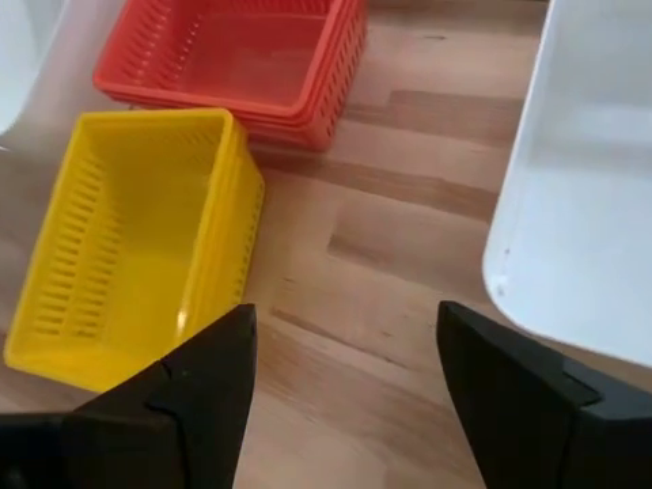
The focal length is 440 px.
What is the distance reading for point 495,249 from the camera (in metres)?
0.240

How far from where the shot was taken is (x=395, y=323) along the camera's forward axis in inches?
9.71

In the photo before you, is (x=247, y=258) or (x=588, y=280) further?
(x=247, y=258)

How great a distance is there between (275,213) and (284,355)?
0.297 ft

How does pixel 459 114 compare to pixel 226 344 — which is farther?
pixel 459 114

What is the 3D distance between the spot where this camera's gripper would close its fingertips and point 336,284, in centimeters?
15.4

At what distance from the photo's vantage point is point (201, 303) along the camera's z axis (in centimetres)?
21.9

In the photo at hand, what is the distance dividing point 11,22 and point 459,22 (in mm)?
370

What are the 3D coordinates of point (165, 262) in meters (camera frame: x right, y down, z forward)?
(-0.111, 0.013, 0.299)

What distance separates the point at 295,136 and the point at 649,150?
18.6cm

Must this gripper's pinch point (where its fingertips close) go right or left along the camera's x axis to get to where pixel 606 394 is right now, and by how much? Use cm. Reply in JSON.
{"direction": "right", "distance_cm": 3.3}

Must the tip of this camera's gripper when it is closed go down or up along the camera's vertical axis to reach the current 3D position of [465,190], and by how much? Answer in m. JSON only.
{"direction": "up", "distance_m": 0.049}

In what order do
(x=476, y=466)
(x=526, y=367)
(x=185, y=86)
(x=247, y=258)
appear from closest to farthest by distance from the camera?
1. (x=526, y=367)
2. (x=476, y=466)
3. (x=247, y=258)
4. (x=185, y=86)

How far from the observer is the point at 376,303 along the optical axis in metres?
0.253

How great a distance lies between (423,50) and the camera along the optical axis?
28.5cm

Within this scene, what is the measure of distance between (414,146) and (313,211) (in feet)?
0.243

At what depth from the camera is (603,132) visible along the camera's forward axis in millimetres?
238

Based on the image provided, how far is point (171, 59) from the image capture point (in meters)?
0.312

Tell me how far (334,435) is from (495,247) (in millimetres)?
134

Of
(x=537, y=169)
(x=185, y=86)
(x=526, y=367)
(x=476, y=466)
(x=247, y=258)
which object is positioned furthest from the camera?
(x=185, y=86)

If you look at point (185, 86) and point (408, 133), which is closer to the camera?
point (408, 133)

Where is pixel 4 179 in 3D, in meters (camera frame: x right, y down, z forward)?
(-0.294, -0.059, 0.388)

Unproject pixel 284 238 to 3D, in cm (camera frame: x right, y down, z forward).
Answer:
(-2.7, -0.4, 28.2)

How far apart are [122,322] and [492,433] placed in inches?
10.80

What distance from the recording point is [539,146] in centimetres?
24.7

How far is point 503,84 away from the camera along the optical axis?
262 mm

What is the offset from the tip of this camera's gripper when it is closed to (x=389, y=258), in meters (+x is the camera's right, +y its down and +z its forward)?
(0.030, -0.011, 0.148)
